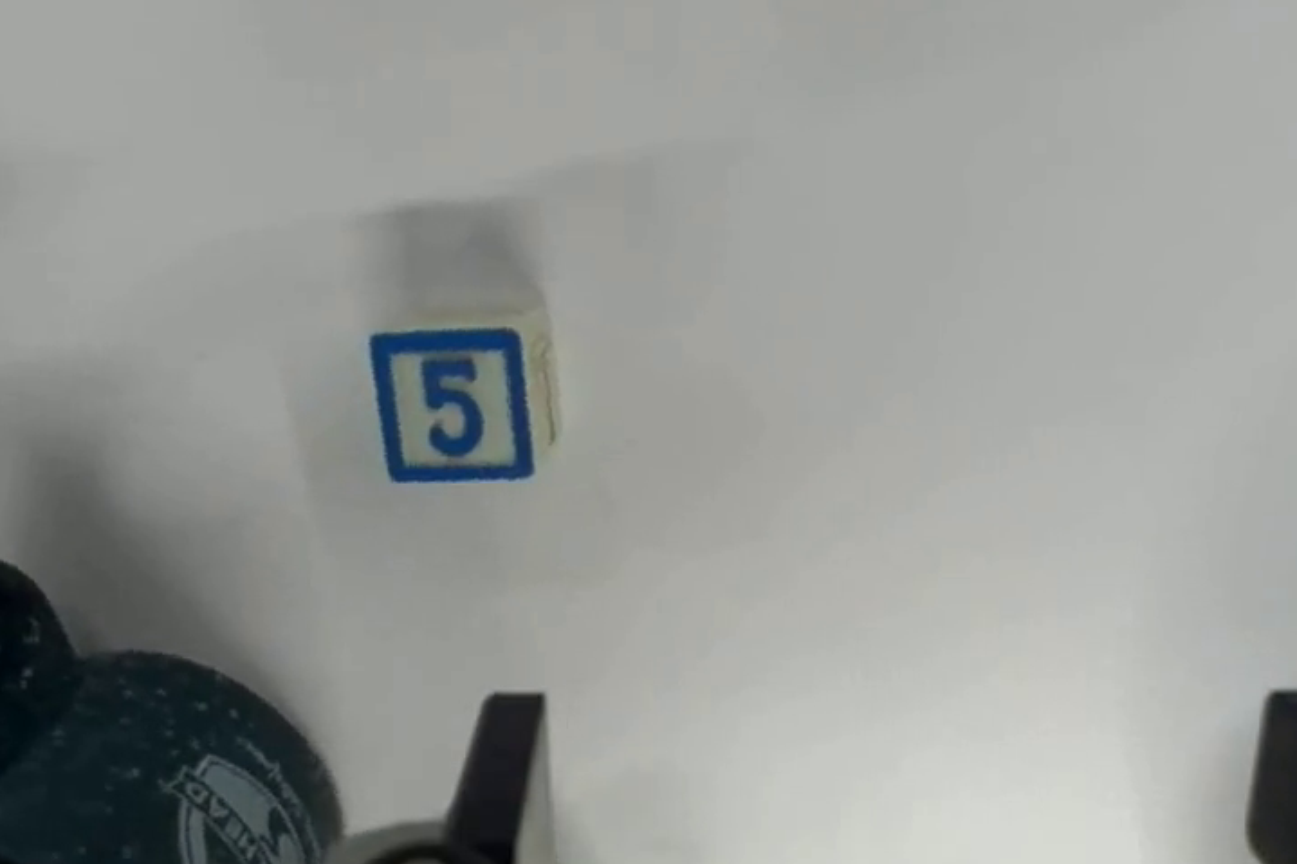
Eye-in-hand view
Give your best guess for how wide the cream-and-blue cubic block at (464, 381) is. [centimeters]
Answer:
3.5
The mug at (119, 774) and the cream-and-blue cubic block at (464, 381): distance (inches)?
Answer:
4.2
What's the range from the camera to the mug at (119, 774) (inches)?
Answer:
10.5
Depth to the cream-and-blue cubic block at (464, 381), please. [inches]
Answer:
9.9
